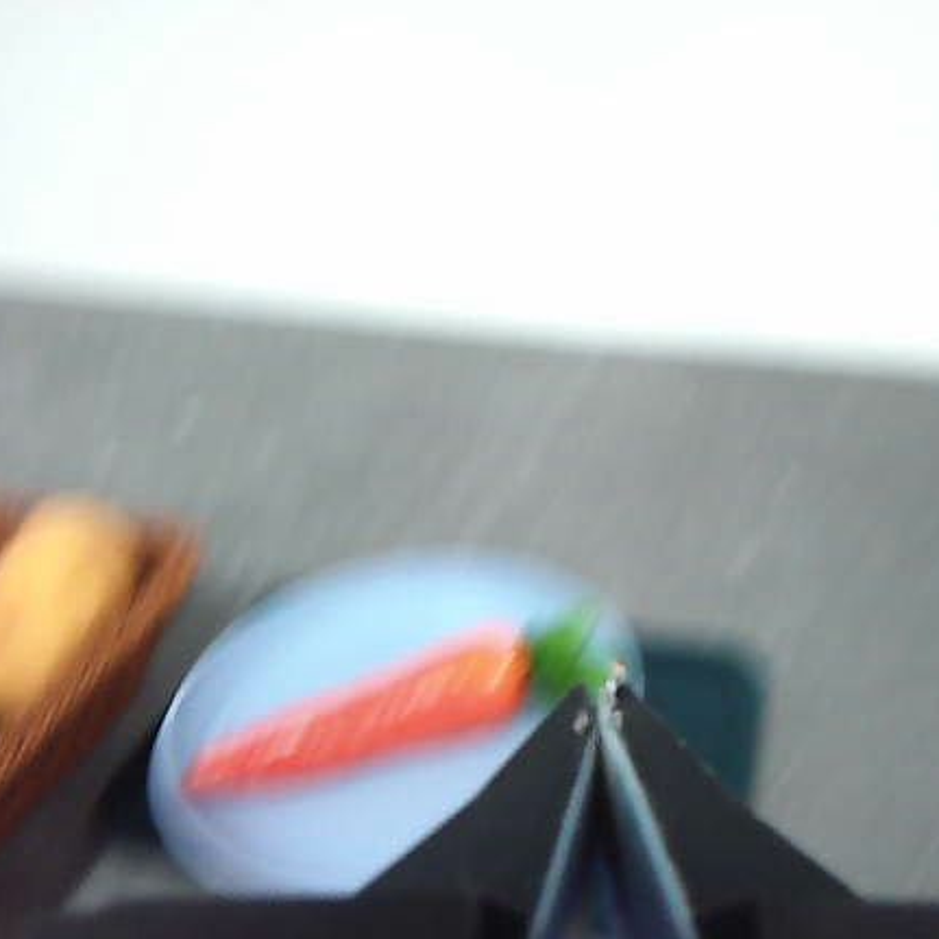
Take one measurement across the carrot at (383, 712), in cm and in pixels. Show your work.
Physical size ≈ 17.4 cm
Opposite edges: (185, 785), (584, 640)
Apparent size = √((584 - 185)² + (785 - 640)²) = 425 px
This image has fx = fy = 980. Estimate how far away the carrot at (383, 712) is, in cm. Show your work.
Distance = focal length · physical size / apparent size = 980 · 17.4 / 425 = 40.1 cm
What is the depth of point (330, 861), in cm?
38.7
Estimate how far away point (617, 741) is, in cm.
10.9
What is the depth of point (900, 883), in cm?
38.8
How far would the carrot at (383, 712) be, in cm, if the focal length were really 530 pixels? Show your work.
Distance = focal length · physical size / apparent size = 530 · 17.4 / 425 = 21.7 cm
